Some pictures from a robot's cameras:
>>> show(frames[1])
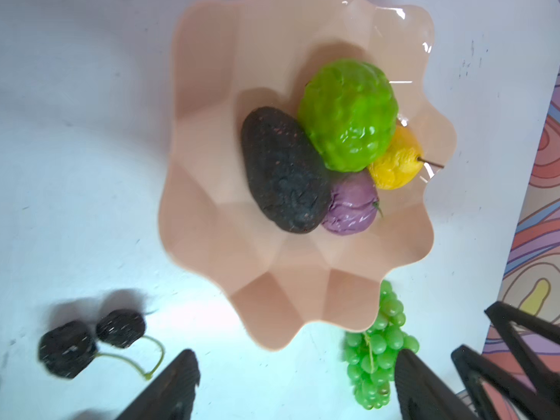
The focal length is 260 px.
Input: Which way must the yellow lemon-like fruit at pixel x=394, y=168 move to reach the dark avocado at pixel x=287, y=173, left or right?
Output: left
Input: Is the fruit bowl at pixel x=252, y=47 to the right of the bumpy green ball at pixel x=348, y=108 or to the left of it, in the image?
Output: left
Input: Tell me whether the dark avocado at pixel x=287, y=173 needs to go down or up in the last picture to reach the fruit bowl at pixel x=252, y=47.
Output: up
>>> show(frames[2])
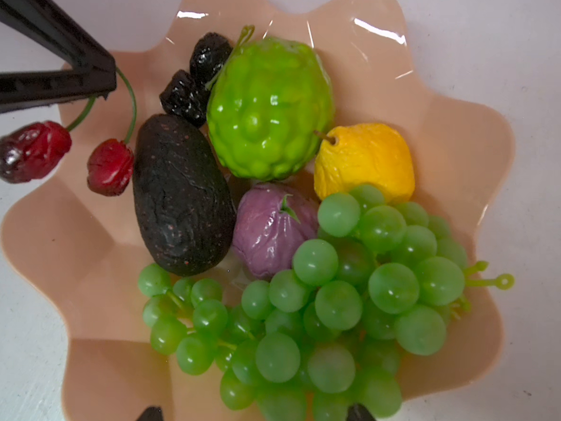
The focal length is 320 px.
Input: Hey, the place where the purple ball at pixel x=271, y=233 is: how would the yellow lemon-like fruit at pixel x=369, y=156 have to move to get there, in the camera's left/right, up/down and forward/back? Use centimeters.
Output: left 4.7 cm / down 3.4 cm / forward 1.0 cm
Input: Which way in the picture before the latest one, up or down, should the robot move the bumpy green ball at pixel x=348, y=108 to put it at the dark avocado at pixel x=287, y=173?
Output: down
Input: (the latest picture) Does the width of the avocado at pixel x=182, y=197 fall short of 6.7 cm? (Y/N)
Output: Y
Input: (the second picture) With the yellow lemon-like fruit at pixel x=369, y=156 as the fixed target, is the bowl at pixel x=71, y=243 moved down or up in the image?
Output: up
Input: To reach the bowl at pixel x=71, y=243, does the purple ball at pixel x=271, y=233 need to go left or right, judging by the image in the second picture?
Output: left
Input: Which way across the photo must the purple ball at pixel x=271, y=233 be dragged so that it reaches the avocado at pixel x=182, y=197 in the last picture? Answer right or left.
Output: left
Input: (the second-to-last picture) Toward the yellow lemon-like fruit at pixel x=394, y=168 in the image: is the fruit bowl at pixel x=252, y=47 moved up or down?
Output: down
